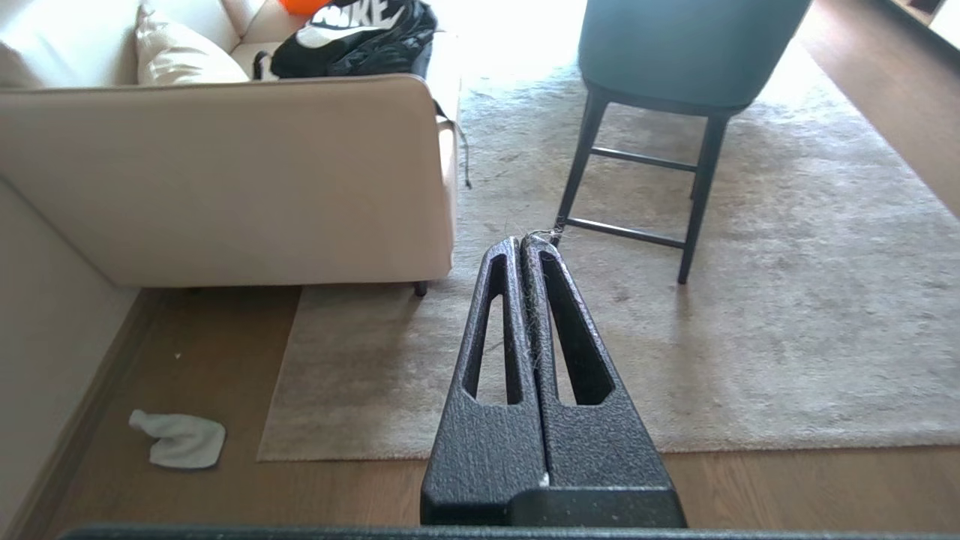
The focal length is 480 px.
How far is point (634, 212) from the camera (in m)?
1.525
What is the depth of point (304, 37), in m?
1.176
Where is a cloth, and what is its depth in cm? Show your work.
Position in the image: (181, 439)
Opposite edges: (172, 468), (178, 414)
Apparent size = √((178 − 172)² + (468 − 414)²) = 54 px
Actual size ≈ 12.1 cm
Distance = focal length × actual size ÷ apparent size = 480 × 12.1 ÷ 54 = 107.6 cm
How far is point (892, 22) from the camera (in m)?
2.293
